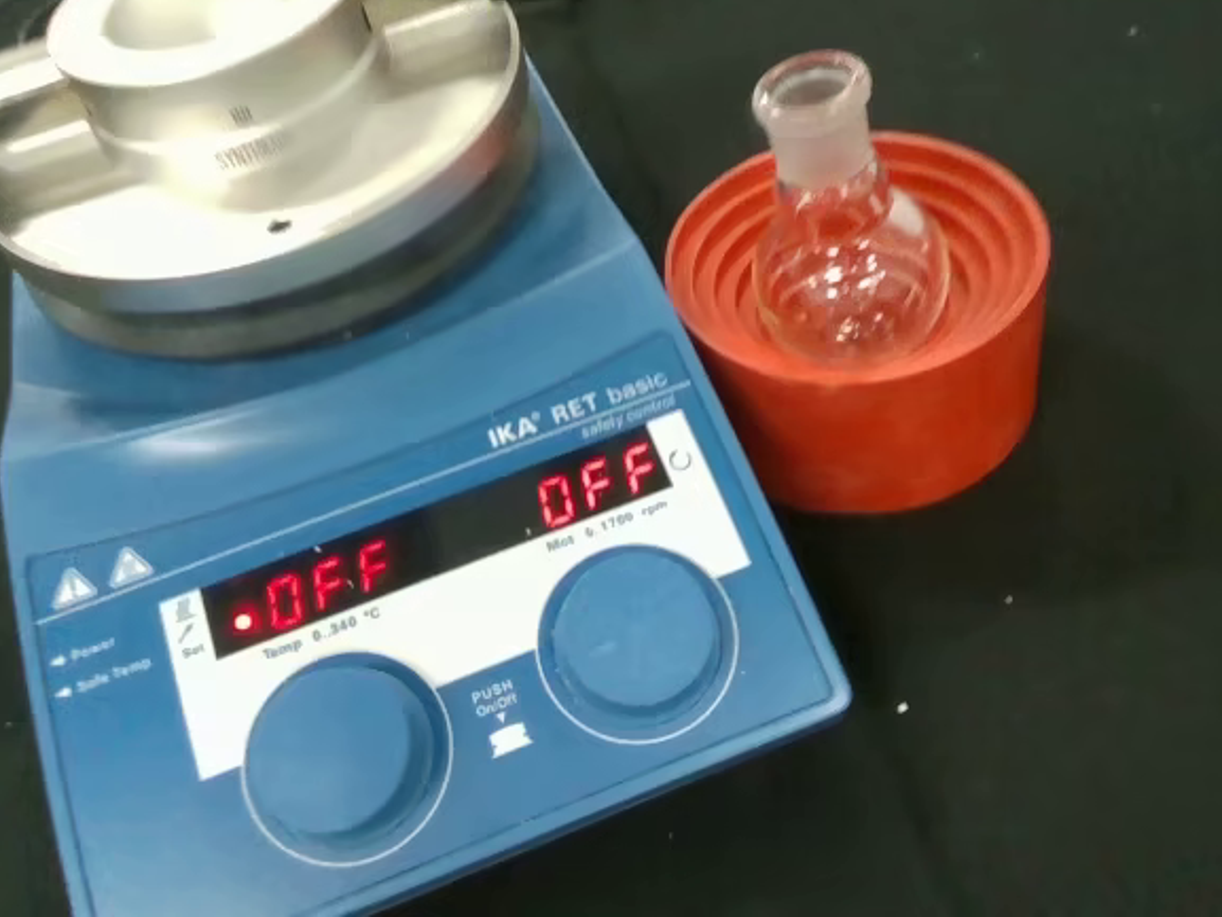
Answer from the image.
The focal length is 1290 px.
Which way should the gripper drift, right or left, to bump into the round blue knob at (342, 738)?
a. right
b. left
b. left
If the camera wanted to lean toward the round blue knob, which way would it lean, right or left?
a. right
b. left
b. left
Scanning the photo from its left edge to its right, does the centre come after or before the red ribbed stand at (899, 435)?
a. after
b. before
b. before
